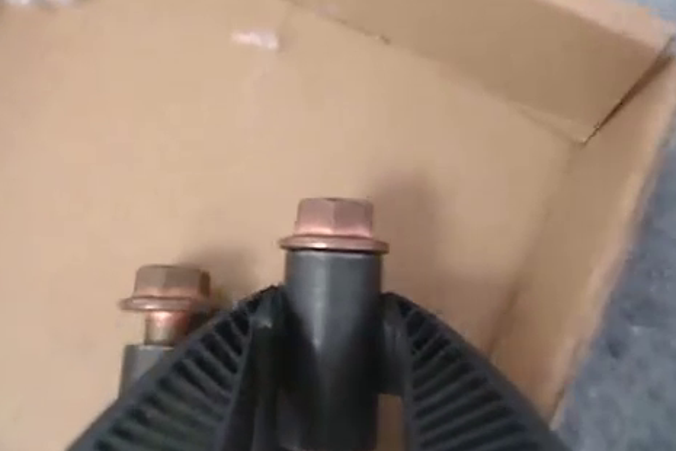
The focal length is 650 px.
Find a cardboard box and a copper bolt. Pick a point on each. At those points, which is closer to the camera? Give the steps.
Cardboard box: pixel (448, 82), depth ~ 15.4 cm
Copper bolt: pixel (170, 293), depth ~ 13.0 cm
Comparison: 13.0 < 15.4
Closer to the camera: copper bolt
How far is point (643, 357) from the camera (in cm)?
13.5
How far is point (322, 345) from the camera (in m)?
0.115
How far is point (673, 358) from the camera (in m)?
0.134
